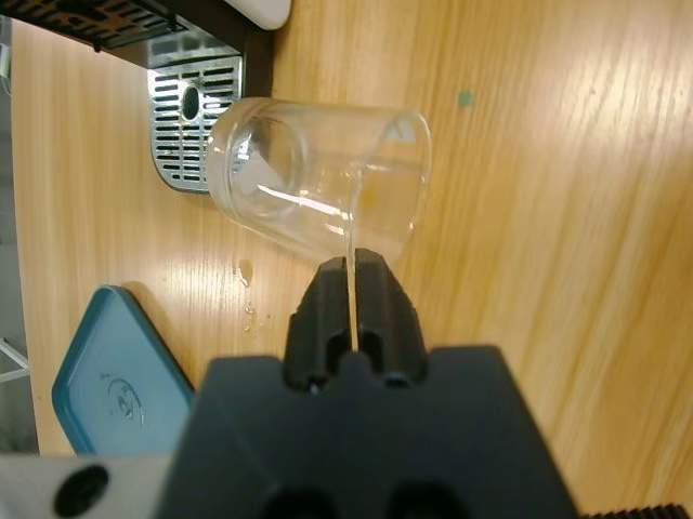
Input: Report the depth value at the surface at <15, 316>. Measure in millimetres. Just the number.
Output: 2310
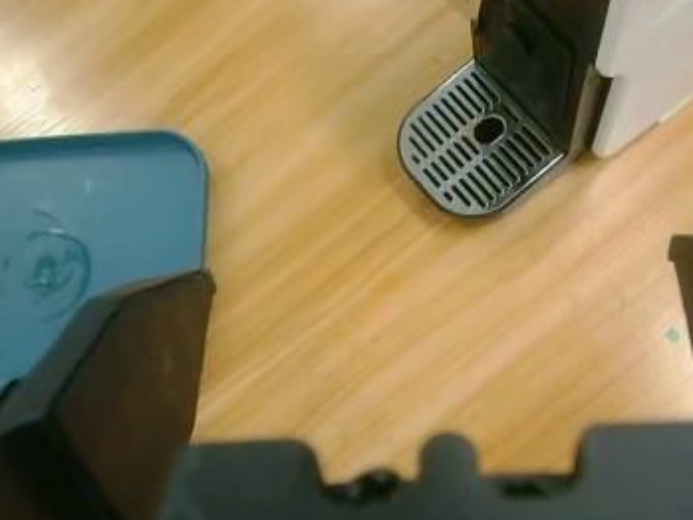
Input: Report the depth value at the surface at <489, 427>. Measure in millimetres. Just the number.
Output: 323
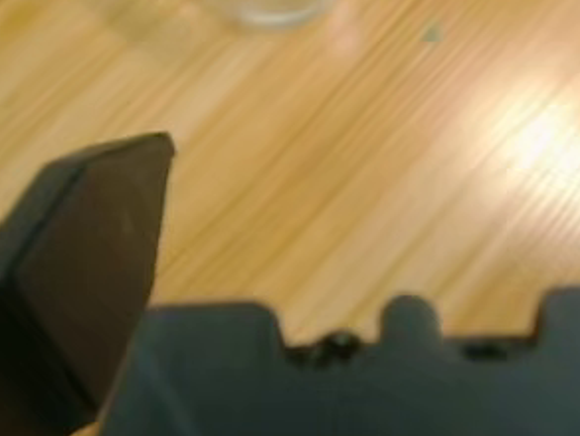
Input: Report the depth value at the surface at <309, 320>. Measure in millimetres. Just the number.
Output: 238
